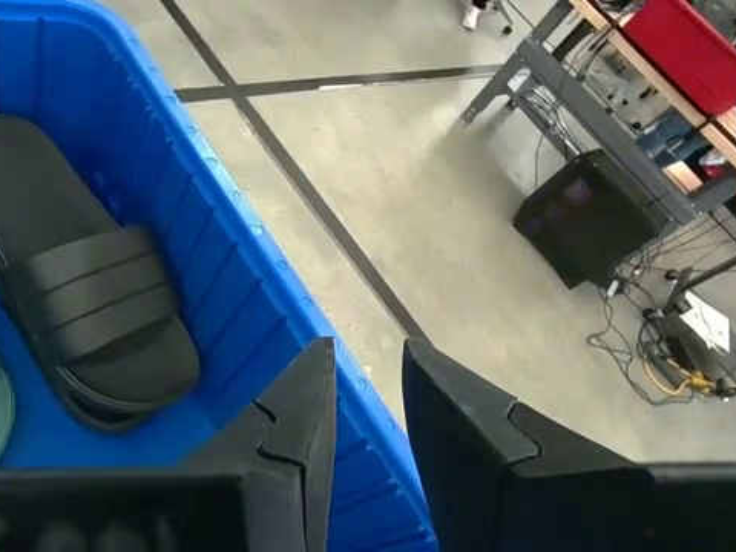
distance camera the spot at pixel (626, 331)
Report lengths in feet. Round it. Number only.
9
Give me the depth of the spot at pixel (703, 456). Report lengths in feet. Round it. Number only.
8
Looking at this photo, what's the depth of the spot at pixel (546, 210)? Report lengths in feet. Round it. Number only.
9
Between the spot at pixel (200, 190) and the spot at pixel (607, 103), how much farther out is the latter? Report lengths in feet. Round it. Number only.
8
